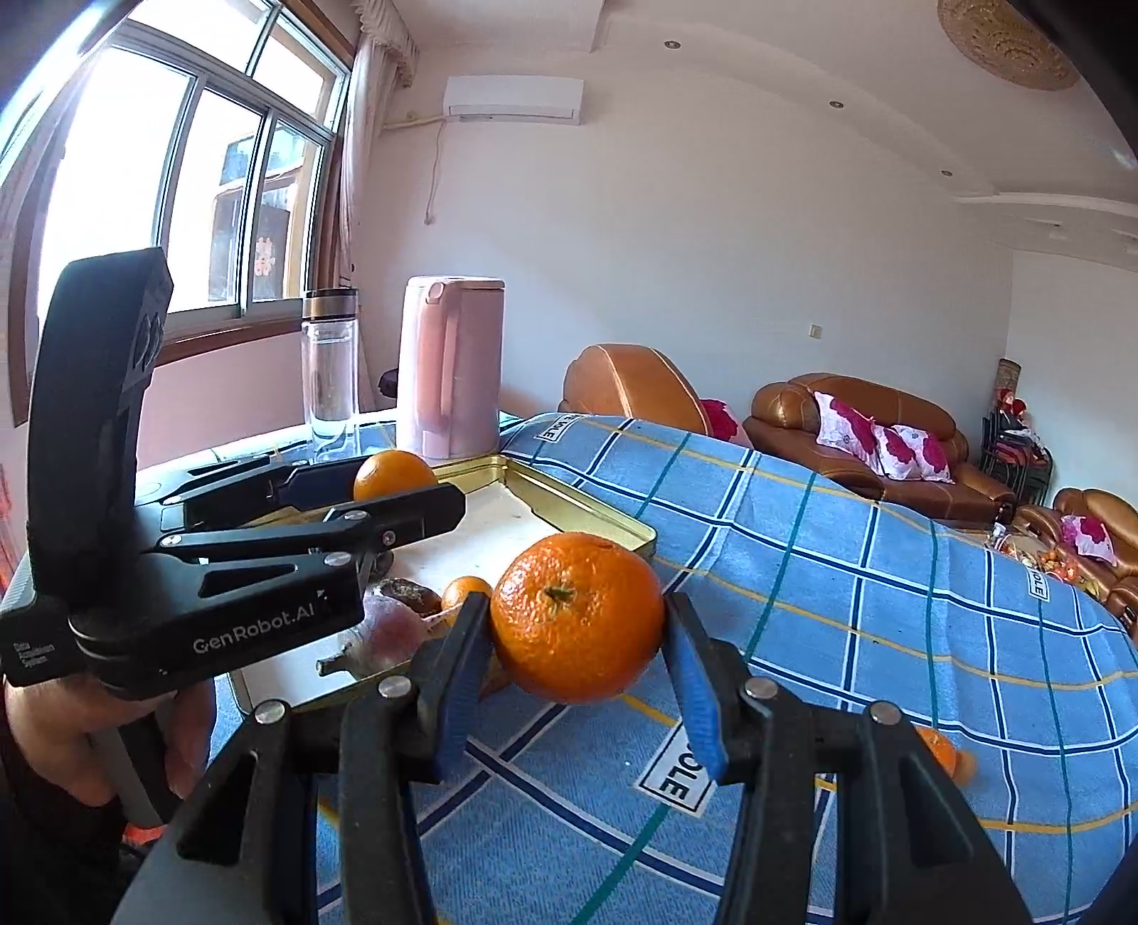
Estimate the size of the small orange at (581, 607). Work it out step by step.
Actual size ≈ 4.3 cm
Edge pixels: (535, 694), (616, 544)
Size in pixels = √((616 − 535)² + (694 − 544)²) = 170 px
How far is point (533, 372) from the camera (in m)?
2.532
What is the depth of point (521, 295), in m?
2.341
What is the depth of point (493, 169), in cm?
199.9
